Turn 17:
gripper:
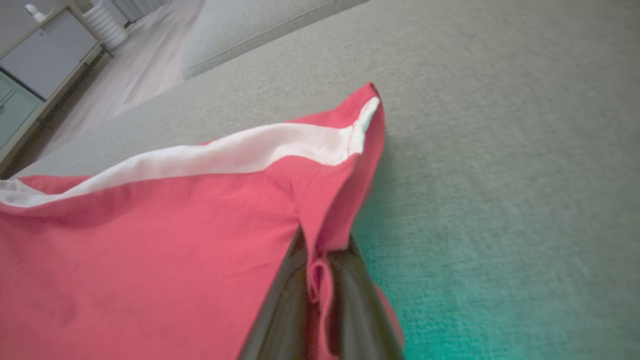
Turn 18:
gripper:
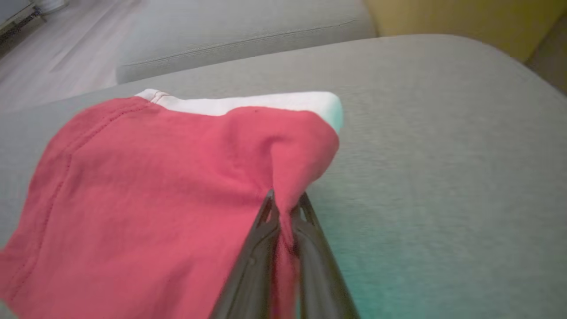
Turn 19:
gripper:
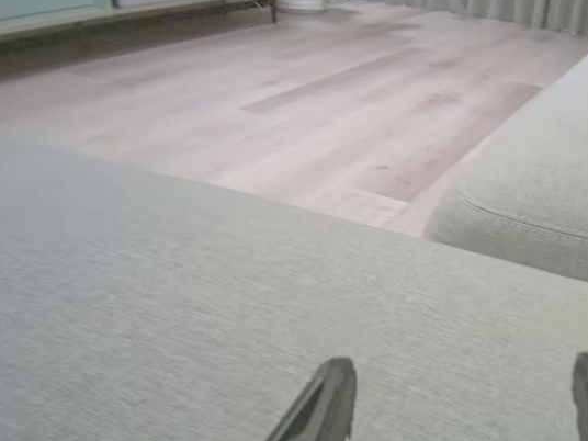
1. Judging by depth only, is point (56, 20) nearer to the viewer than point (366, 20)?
Yep.
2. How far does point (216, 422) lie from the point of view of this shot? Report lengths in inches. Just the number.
7.7
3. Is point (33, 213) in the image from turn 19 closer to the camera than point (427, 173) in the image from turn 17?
Nope.
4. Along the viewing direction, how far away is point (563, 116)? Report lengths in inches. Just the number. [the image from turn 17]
4.6
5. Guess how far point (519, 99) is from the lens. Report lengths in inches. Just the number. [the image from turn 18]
7.7
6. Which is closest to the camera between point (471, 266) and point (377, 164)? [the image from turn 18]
point (471, 266)
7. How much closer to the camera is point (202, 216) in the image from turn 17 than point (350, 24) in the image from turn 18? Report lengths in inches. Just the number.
10.1
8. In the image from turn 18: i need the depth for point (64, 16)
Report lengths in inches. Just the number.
76.3
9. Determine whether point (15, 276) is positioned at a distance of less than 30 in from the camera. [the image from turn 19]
Yep.
